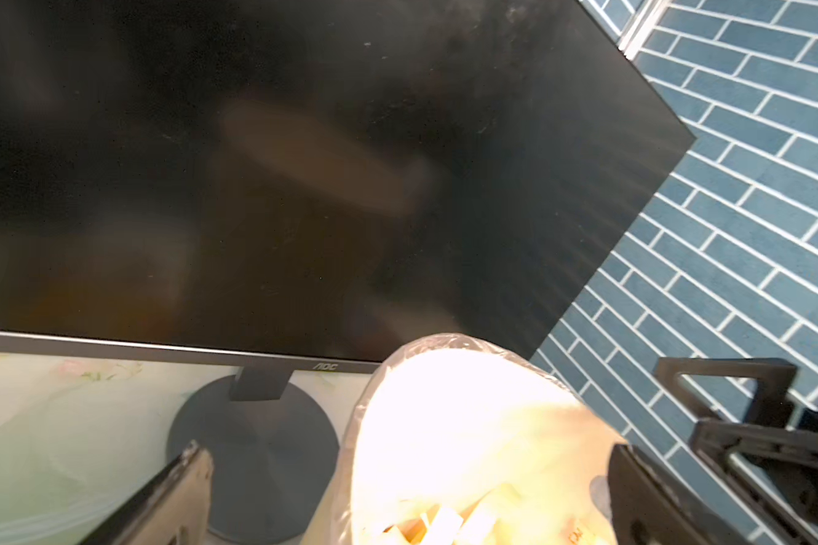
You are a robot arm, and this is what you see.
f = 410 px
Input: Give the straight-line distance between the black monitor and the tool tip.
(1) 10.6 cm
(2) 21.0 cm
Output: (2)
